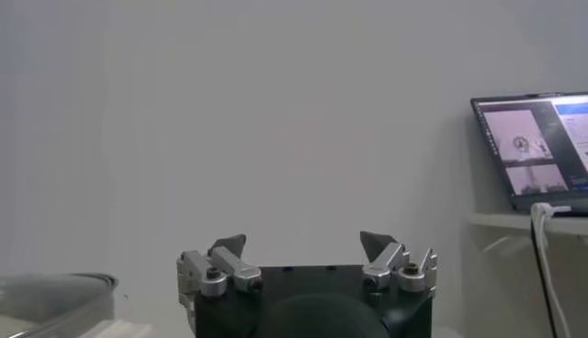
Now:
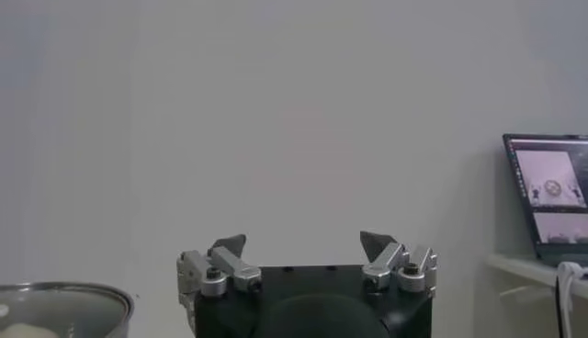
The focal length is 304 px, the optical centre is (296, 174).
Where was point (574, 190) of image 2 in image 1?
[540, 145]
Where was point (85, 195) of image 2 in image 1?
[62, 196]
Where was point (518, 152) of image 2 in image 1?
[486, 114]
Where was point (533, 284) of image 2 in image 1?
[512, 234]
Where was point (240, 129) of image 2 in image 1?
[215, 115]
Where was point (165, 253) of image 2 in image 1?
[151, 247]
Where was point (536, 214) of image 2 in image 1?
[508, 169]
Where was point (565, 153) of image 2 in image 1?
[528, 111]
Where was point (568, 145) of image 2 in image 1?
[530, 104]
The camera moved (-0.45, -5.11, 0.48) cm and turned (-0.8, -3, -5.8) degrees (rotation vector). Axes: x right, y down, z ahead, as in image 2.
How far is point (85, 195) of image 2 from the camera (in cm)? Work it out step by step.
In image 1: (62, 196)
Lens distortion: small
Without the rotation = (62, 196) rotated by (0.8, 3, 5.8) degrees = (86, 169)
Shift in y = 169 - 195 = -26 px
Pixels from centre = 169 - 174 = -5 px
Depth = (focal length · move down - pixels from centre · move ahead) / shift = (304 · (-5.11) - (-5) · 0.48) / (-26) = (-1553.44 - (-2.4)) / (-26) = -1551.04 / (-26) = 59.7 cm
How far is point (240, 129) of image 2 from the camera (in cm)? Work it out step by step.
In image 1: (215, 115)
Lens distortion: small
Without the rotation = (215, 115) rotated by (0.8, 3, 5.8) degrees = (238, 104)
Shift in y = 104 - 129 = -25 px
Pixels from centre = 104 - 174 = -70 px
Depth = (focal length · move down - pixels from centre · move ahead) / shift = (304 · (-5.11) - (-70) · 0.48) / (-25) = (-1553.44 - (-33.6)) / (-25) = -1519.84 / (-25) = 60.8 cm
